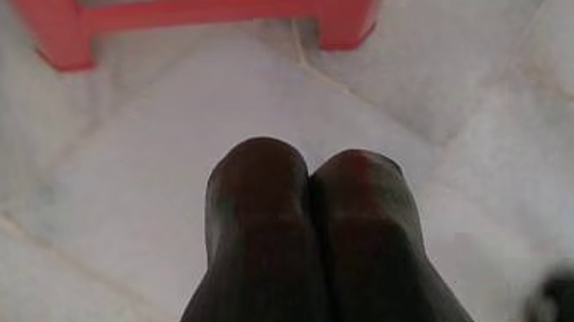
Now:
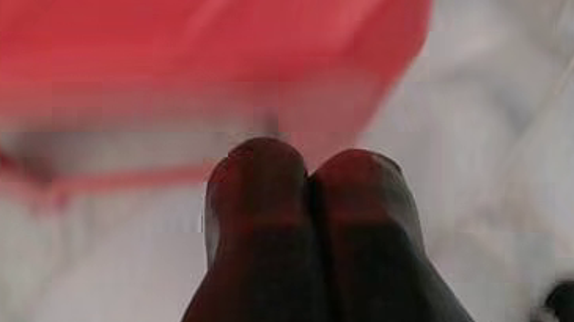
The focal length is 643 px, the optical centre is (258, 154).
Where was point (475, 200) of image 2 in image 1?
[497, 64]
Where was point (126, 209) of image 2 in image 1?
[153, 72]
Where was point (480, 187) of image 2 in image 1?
[502, 52]
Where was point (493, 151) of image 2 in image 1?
[513, 17]
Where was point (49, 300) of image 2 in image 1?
[77, 161]
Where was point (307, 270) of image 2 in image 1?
on the gripper
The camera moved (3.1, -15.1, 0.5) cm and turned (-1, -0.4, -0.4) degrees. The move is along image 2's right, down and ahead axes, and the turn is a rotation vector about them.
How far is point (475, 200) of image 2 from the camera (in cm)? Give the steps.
Same point in image 1: (497, 64)
Lens distortion: small
Corrected for the turn = (497, 64) rotated by (1, 0.4, 0.4) degrees = (503, 54)
Parallax in y = 54 - 200 = -146 px
Pixels from centre = 54 - 154 = -100 px
Depth = (focal length · move down - pixels from centre · move ahead) / parallax = (643 · (-15.1) - (-100) · 0.5) / (-146) = (-9709.3 - (-50)) / (-146) = -9659.3 / (-146) = 66.2 cm
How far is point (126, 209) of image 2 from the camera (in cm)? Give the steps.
Same point in image 1: (153, 72)
Lens distortion: small
Corrected for the turn = (153, 72) rotated by (1, 0.4, 0.4) degrees = (158, 60)
Parallax in y = 60 - 209 = -149 px
Pixels from centre = 60 - 154 = -94 px
Depth = (focal length · move down - pixels from centre · move ahead) / parallax = (643 · (-15.1) - (-94) · 0.5) / (-149) = (-9709.3 - (-47)) / (-149) = -9662.3 / (-149) = 64.8 cm
